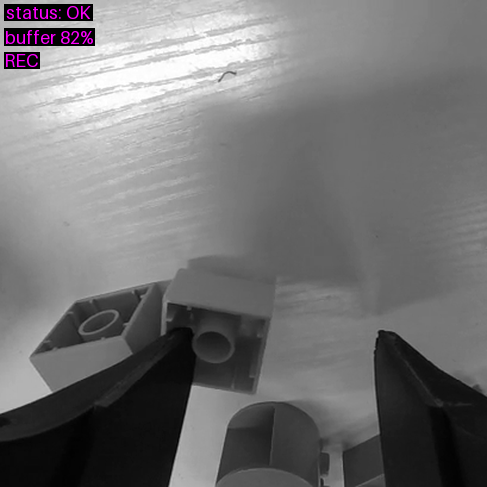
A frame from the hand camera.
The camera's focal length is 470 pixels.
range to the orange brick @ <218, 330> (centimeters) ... 13.9
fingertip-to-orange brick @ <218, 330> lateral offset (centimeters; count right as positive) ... -1.7
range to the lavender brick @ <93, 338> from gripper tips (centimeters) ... 5.5
